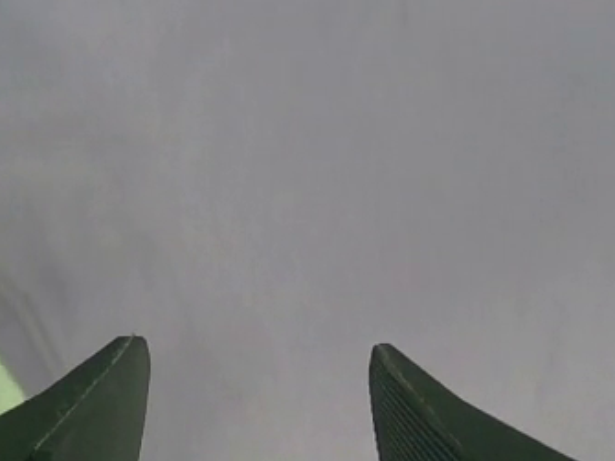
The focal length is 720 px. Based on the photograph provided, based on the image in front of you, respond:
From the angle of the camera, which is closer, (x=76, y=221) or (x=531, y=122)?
(x=76, y=221)

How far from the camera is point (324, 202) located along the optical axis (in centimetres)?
33.3

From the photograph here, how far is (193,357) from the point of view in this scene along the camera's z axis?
0.318 m

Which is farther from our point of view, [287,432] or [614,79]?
[614,79]

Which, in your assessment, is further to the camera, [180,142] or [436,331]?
[436,331]

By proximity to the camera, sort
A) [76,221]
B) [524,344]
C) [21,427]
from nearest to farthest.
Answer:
1. [21,427]
2. [76,221]
3. [524,344]

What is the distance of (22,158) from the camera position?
0.302 metres

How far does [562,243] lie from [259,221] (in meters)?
0.152

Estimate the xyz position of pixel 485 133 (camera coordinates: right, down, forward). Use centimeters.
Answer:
(8.4, -4.6, 35.2)

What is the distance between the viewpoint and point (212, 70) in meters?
0.321

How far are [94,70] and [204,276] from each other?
10.1cm

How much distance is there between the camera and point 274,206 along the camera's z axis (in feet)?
1.075

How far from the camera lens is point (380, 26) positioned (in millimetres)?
340

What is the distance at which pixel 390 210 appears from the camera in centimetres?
34.1

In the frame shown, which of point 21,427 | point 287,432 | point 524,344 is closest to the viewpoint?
point 21,427

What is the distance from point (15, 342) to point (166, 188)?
9.3 centimetres

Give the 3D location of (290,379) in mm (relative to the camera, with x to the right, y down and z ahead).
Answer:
(-8, 69, 329)

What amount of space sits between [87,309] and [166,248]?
4.3 centimetres

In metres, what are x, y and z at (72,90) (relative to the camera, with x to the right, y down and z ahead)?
(-0.101, -0.060, 0.307)

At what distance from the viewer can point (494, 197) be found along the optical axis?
1.159 feet

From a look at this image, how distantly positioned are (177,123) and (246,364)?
4.41 inches

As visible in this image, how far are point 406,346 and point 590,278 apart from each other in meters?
0.101

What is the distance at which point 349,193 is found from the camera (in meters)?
0.336
